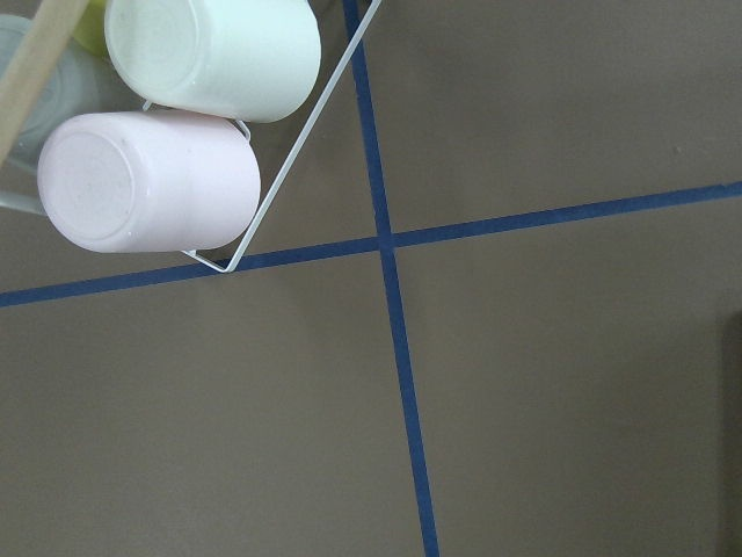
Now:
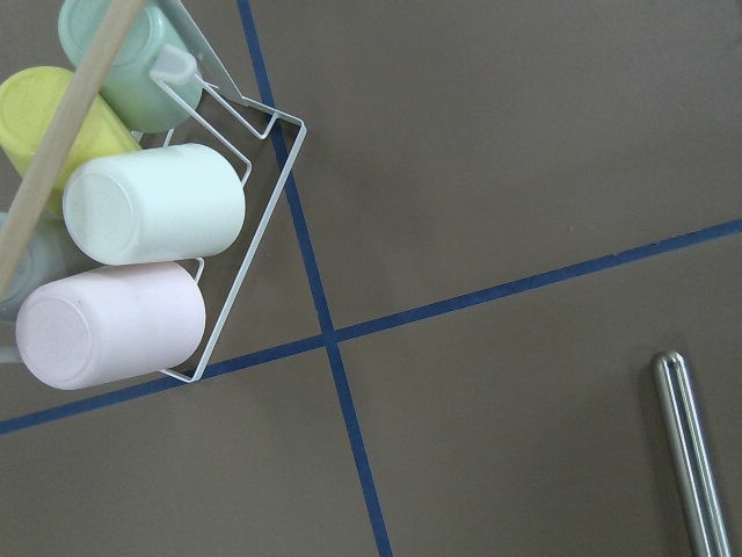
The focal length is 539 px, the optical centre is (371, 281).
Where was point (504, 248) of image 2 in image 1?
[599, 163]
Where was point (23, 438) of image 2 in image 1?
[28, 313]
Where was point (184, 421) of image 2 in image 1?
[212, 315]
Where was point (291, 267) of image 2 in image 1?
[350, 155]
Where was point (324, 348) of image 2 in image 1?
[377, 252]
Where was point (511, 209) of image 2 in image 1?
[614, 117]
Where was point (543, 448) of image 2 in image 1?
[607, 389]
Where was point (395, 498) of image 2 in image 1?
[438, 424]
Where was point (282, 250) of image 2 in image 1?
[341, 133]
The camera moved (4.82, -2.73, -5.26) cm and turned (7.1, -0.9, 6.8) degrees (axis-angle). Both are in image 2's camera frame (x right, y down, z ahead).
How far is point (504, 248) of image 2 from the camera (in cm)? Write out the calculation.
Match in image 1: (599, 163)
Lens distortion: small
With the camera's turn undone = (599, 163) rotated by (-7.1, 0.9, -6.8) degrees = (592, 205)
Shift in x = 592 − 504 = 88 px
Pixels from centre = 592 − 371 = 221 px
Depth = (focal length × move right − pixels from centre × move ahead) / shift = (539 × 4.82 − 221 × (-5.26)) / 88 = (2597.98 − (-1162.46)) / 88 = 3760.44 / 88 = 42.7 cm
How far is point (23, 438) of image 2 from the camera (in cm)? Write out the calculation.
Match in image 1: (28, 313)
Lens distortion: small
With the camera's turn undone = (28, 313) rotated by (-7.1, 0.9, -6.8) degrees = (43, 421)
Shift in x = 43 − 23 = 20 px
Pixels from centre = 43 − 371 = -328 px
Depth = (focal length × move right − pixels from centre × move ahead) / shift = (539 × 4.82 − (-328) × (-5.26)) / 20 = (2597.98 − 1725.28) / 20 = 872.7 / 20 = 43.6 cm
